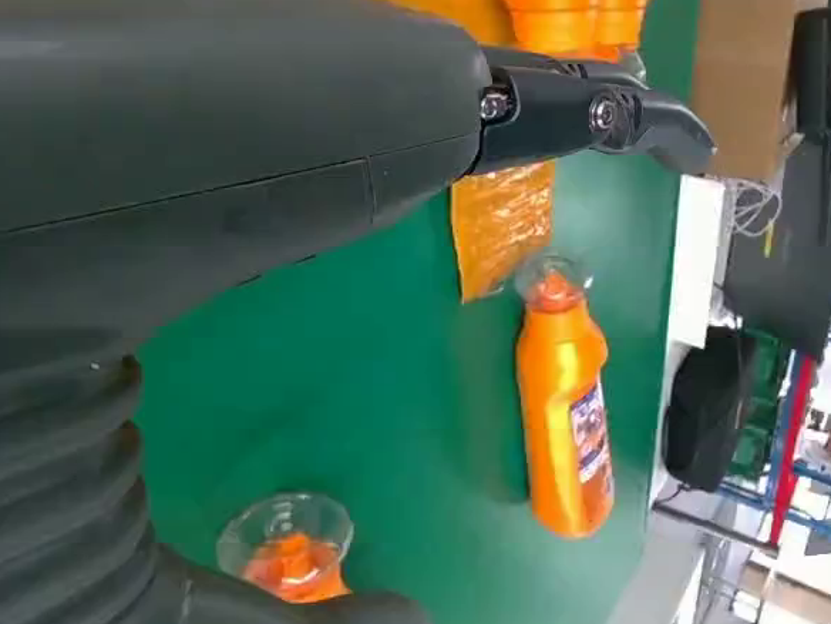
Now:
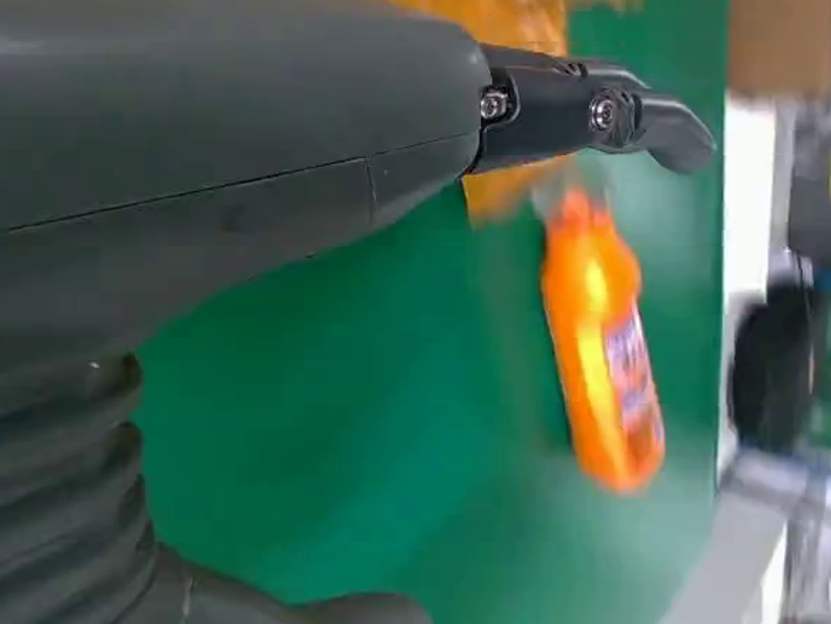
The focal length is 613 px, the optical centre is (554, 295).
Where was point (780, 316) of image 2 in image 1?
[713, 362]
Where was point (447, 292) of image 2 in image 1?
[435, 365]
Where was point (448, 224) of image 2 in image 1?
[442, 304]
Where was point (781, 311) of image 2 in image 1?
[715, 357]
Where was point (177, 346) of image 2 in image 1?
[205, 435]
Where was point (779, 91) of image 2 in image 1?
[727, 176]
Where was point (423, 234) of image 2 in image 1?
[419, 314]
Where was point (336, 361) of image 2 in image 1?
[337, 435]
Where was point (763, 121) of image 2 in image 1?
[712, 192]
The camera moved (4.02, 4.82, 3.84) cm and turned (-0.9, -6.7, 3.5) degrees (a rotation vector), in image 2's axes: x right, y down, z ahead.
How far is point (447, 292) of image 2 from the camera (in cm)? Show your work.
Same point in image 1: (435, 365)
Lens distortion: small
Without the rotation = (435, 365) rotated by (0.9, 6.7, -3.5) degrees = (512, 359)
Shift in y = 359 - 292 = 67 px
Pixels from centre = 359 - 295 = 64 px
Depth = (focal length · move down - pixels from centre · move ahead) / shift = (613 · 4.82 - 64 · 3.84) / 67 = (2954.66 - 245.76) / 67 = 2708.9 / 67 = 40.4 cm
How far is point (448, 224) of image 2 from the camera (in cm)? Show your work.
Same point in image 1: (442, 304)
Lens distortion: small
Without the rotation = (442, 304) rotated by (0.9, 6.7, -3.5) degrees = (515, 299)
Shift in y = 299 - 224 = 75 px
Pixels from centre = 299 - 295 = 4 px
Depth = (focal length · move down - pixels from centre · move ahead) / shift = (613 · 4.82 - 4 · 3.84) / 75 = (2954.66 - 15.36) / 75 = 2939.3 / 75 = 39.2 cm
